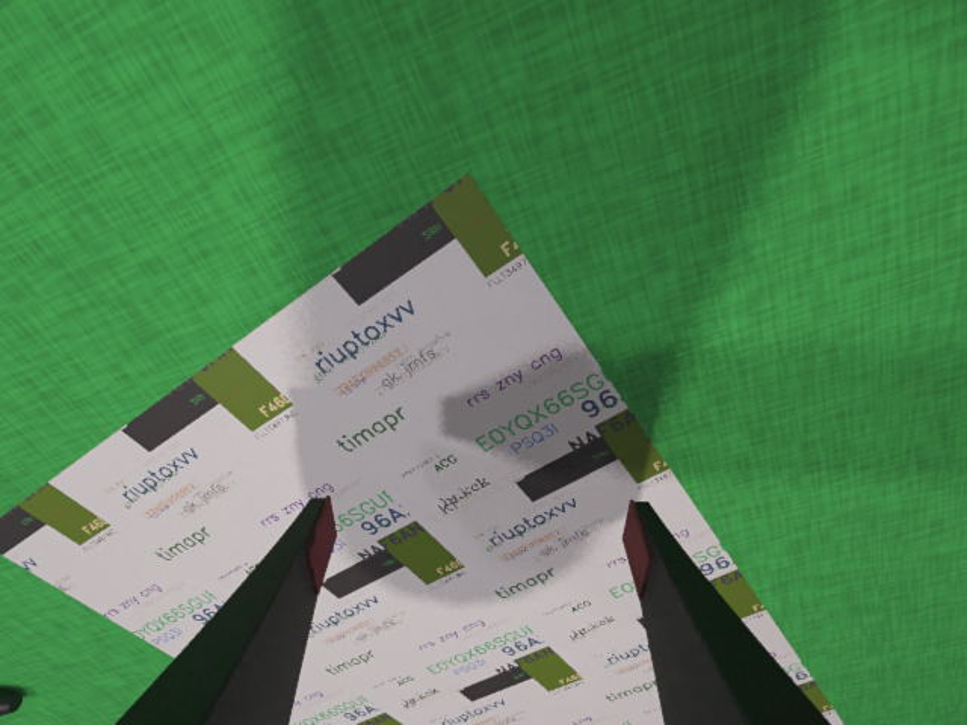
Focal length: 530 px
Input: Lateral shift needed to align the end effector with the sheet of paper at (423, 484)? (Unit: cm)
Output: Something like 1.9 centimeters left.
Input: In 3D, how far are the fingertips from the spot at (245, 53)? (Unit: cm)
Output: That's about 11.4 centimeters.
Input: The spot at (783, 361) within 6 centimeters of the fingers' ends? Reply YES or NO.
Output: NO
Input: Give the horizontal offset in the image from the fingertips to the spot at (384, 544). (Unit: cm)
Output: Around 3.4 centimeters left.
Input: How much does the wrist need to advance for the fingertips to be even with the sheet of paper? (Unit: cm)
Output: Still 3.8 centimeters.
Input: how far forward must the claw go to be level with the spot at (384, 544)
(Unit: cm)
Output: Roughly 3.8 centimeters ahead of the tips.
